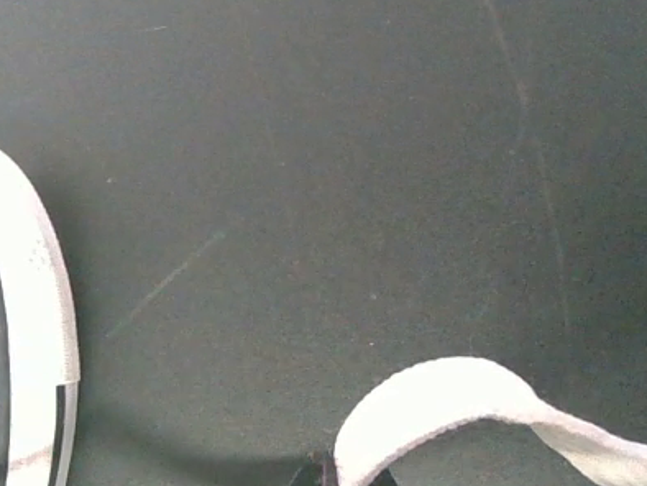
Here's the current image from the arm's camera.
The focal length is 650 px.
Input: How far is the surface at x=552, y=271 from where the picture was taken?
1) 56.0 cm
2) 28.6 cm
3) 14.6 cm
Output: 3
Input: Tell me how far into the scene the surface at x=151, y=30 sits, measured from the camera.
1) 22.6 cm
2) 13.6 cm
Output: 1
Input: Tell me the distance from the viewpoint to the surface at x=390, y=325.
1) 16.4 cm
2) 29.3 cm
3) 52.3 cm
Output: 1
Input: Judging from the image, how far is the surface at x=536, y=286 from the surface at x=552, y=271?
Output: 0.5 cm
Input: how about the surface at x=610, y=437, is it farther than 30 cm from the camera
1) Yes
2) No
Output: 2
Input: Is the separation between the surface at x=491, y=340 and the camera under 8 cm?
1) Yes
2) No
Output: 2
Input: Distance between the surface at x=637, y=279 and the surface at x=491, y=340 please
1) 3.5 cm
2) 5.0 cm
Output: 1
